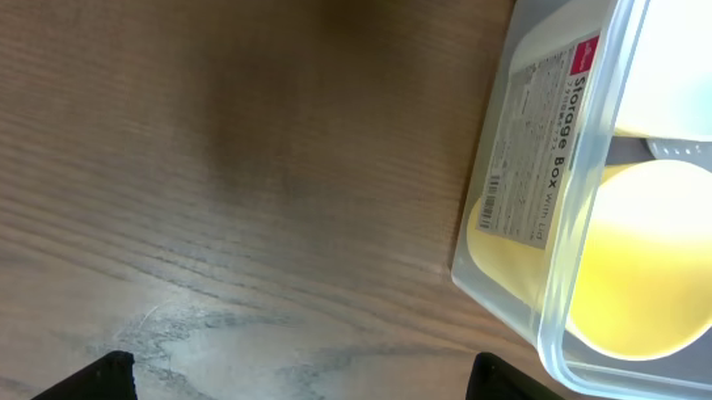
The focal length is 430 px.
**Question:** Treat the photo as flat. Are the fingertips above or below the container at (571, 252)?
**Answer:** below

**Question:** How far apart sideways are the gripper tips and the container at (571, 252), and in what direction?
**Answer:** right by 3.6 inches

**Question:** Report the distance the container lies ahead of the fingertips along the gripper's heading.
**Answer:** approximately 2.2 inches

